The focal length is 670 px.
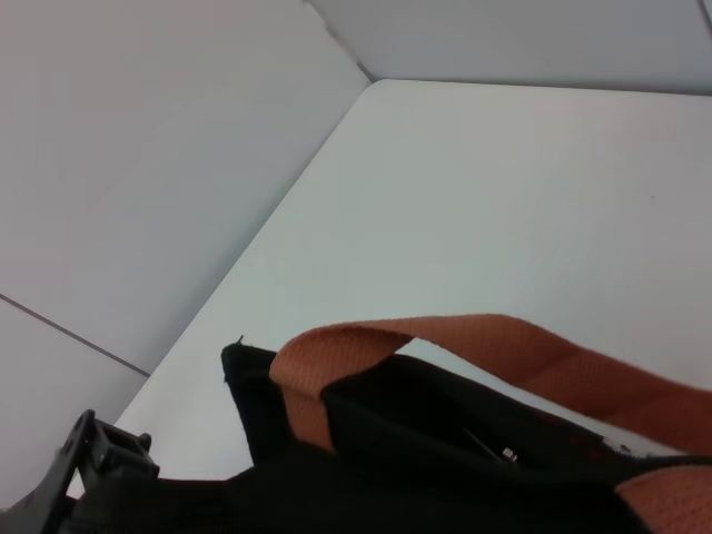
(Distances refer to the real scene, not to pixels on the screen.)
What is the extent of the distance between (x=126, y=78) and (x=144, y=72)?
17 millimetres

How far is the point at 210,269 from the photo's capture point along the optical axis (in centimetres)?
71.7

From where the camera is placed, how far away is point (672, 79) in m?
0.452

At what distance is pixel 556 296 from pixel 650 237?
6.4cm

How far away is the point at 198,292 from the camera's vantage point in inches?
28.26

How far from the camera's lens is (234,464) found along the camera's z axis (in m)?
0.534

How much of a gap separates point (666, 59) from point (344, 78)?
0.367 m

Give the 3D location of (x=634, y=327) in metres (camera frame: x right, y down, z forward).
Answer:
(0.151, 0.033, 0.379)

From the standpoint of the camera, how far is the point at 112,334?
0.687m

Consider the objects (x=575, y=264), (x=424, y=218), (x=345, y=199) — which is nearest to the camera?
(x=575, y=264)

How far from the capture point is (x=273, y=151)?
71.1 centimetres

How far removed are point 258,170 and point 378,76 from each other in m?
0.165

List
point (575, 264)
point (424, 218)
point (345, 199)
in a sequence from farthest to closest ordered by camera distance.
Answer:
point (345, 199) > point (424, 218) > point (575, 264)

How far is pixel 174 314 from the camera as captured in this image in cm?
71.2

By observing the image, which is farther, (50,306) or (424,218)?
(50,306)

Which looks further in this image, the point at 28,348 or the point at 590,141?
the point at 28,348

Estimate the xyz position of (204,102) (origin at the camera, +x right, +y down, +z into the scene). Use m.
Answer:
(-0.155, -0.162, 0.660)

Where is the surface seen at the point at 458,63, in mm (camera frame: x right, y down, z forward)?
(85, -182, 603)

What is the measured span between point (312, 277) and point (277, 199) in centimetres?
16.0

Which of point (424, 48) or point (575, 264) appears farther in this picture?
point (424, 48)

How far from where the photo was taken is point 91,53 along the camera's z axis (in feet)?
1.968

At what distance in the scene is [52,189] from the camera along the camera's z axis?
2.028 ft

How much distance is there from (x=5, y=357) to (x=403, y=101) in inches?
17.89
